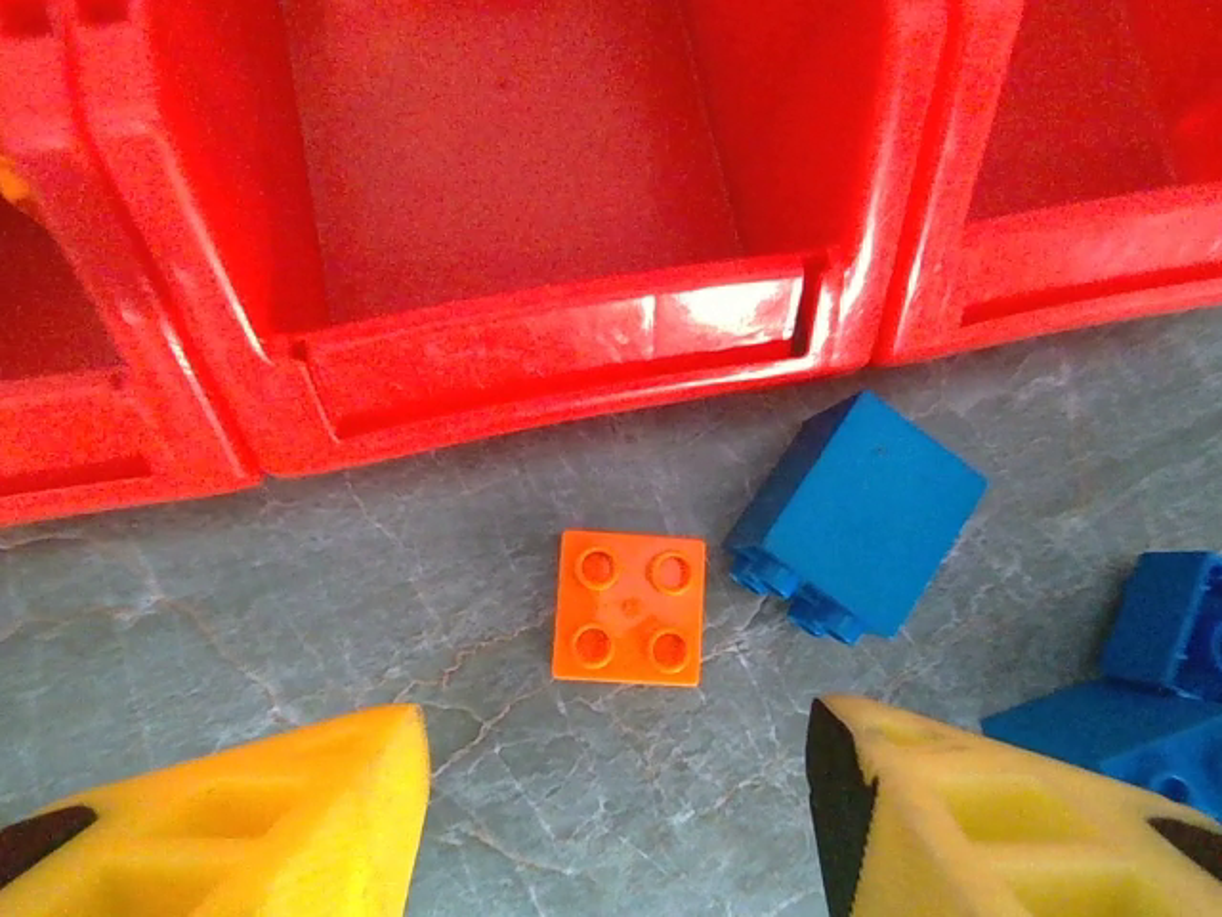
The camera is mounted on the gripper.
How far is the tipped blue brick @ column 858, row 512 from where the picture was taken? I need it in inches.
5.8 inches
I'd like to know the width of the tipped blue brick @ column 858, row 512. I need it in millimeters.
39 millimeters
